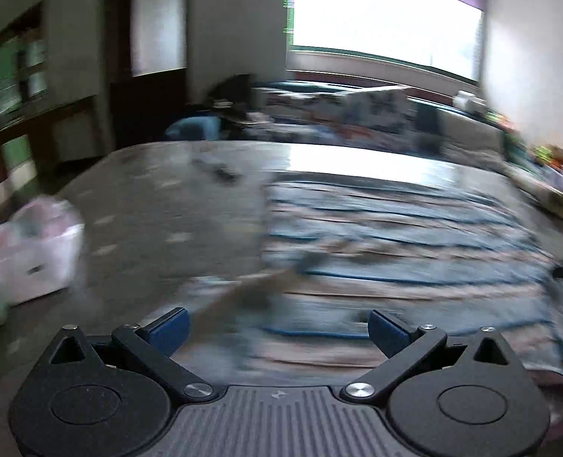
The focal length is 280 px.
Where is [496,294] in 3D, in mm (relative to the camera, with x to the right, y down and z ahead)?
(218, 63, 211)

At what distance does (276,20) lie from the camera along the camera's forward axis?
1601 mm

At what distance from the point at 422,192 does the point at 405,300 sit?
24.8cm

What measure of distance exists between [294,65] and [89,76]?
193.4 cm

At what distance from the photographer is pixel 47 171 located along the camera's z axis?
214.7cm

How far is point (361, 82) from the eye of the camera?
6.736 ft

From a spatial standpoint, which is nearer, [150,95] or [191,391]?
[191,391]

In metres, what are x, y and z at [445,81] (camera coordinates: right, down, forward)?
(1.669, -1.536, 2.168)

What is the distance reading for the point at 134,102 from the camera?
210.7cm

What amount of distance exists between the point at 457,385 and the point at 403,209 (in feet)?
1.08

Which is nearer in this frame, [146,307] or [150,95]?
[146,307]

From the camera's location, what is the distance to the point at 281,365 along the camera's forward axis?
6.44 inches

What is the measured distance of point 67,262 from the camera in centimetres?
22.0

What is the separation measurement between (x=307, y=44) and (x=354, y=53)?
1.525ft

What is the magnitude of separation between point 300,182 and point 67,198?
390 mm

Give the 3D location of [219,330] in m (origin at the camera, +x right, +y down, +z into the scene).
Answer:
(-0.045, 0.073, 0.188)

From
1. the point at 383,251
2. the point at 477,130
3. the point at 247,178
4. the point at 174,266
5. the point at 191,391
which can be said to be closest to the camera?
the point at 191,391

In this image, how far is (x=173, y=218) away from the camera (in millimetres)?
313

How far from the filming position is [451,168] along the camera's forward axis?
1.727 feet

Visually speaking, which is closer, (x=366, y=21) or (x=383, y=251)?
(x=383, y=251)

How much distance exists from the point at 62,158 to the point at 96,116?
28.68 inches

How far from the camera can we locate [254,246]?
27.1cm

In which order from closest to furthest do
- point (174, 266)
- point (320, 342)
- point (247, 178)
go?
point (320, 342)
point (174, 266)
point (247, 178)
